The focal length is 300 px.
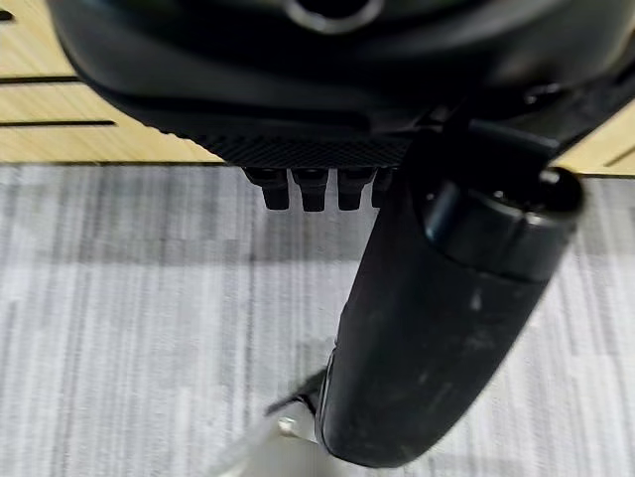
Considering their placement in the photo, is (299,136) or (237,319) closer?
(299,136)

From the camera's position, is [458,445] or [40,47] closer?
[40,47]

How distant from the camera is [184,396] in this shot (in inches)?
21.46

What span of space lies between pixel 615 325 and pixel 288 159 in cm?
82.9

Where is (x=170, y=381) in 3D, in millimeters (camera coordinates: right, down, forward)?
(-292, 237, 549)

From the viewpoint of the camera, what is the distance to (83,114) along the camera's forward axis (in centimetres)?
43.6

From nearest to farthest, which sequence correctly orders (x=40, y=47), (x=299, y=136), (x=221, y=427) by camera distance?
(x=299, y=136) → (x=40, y=47) → (x=221, y=427)

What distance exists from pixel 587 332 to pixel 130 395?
888 mm

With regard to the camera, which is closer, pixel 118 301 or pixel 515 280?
pixel 515 280

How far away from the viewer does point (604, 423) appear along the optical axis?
1.878ft

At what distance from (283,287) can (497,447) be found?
1.618 ft

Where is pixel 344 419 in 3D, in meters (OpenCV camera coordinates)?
(0.004, 0.047, 0.083)

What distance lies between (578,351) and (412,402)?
73.5 cm

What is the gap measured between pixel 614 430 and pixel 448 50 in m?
0.84

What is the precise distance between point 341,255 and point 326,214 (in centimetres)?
9.4

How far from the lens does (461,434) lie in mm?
553

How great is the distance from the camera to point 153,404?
539 millimetres

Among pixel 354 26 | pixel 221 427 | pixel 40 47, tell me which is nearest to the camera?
pixel 354 26

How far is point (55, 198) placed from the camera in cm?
60.8

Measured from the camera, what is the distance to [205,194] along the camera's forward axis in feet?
2.06

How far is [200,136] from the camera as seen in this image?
2.57 inches

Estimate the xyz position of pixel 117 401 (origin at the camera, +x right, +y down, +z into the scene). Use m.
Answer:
(-0.379, 0.269, 0.537)

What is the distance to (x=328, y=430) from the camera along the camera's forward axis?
92 millimetres
